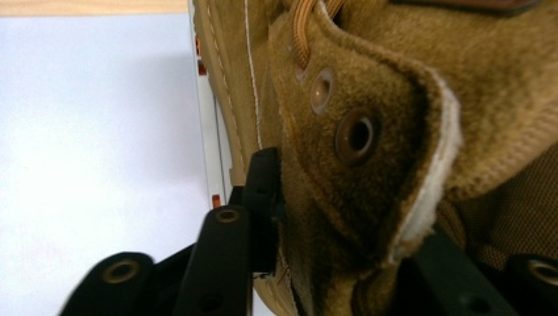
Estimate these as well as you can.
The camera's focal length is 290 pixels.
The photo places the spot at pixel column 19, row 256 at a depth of 30 centimetres.
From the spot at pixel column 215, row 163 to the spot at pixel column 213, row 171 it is 1 centimetre.
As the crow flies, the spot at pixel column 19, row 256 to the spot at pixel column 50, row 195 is 7 centimetres.
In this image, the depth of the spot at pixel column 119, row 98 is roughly 32 centimetres.
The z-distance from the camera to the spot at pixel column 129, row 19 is 32 centimetres.
